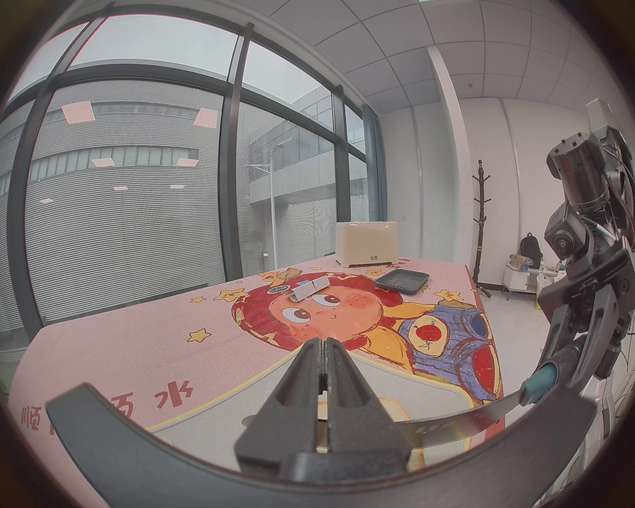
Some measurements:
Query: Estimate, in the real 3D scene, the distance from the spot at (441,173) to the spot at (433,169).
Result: 0.14 m
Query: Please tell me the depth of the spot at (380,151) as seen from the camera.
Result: 2.49 m
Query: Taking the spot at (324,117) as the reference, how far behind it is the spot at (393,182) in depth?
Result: 0.81 m
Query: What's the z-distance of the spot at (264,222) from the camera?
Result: 1.32 m
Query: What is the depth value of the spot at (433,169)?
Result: 2.13 m
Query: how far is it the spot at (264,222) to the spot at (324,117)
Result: 1.59 m
